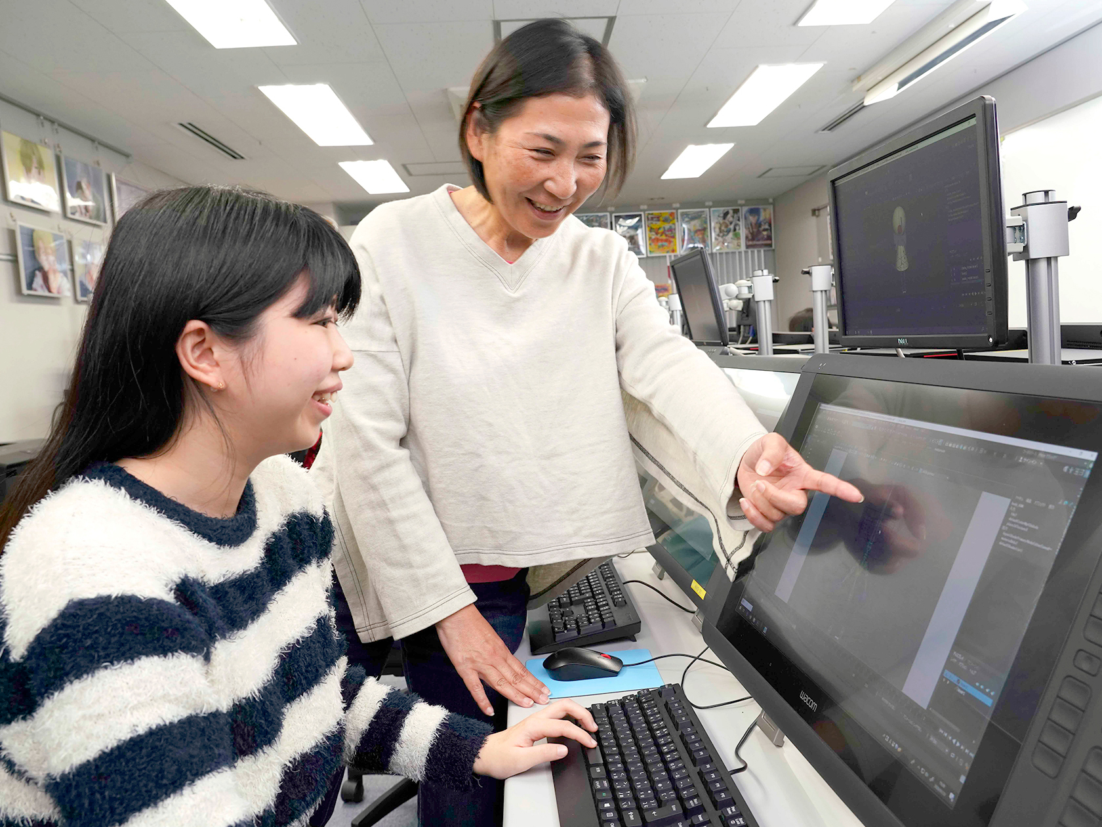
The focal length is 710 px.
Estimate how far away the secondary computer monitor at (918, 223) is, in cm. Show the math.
Edge pixels: (973, 99), (974, 349)
Real size ≈ 33.7 cm
Size in pixels = sqrt((974 - 973)^2 + (349 - 99)^2) = 250 px
Distance = focal length * real size / size in pixels = 710 * 33.7 / 250 = 95.7 cm
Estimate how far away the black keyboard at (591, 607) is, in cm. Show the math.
Edge pixels: (530, 650), (630, 599)
Real size ≈ 17.8 cm
Size in pixels = sqrt((630 - 530)^2 + (650 - 599)^2) = 112 px
Distance = focal length * real size / size in pixels = 710 * 17.8 / 112 = 112.8 cm
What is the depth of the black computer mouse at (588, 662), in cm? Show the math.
Edge pixels: (543, 667), (622, 660)
Real size ≈ 10.9 cm
Size in pixels = sqrt((622 - 543)^2 + (667 - 660)^2) = 79 px
Distance = focal length * real size / size in pixels = 710 * 10.9 / 79 = 98.0 cm
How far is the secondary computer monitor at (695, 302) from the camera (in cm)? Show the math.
Edge pixels: (689, 250), (714, 345)
Real size ≈ 35.2 cm
Size in pixels = sqrt((714 - 689)^2 + (345 - 250)^2) = 98 px
Distance = focal length * real size / size in pixels = 710 * 35.2 / 98 = 255.0 cm
